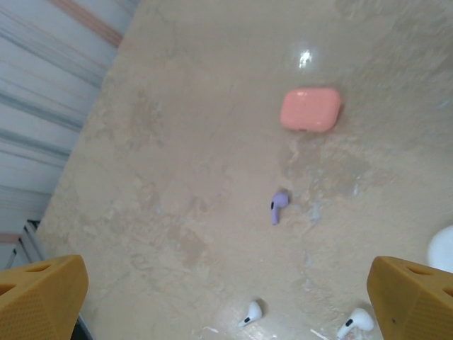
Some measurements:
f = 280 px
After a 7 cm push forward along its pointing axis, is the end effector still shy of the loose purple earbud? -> Yes.
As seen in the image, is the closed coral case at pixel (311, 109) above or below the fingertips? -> Above.
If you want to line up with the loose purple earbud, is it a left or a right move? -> Right.
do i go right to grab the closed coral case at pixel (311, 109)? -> Yes.
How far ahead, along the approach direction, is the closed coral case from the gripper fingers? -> Approx. 20.7 cm.
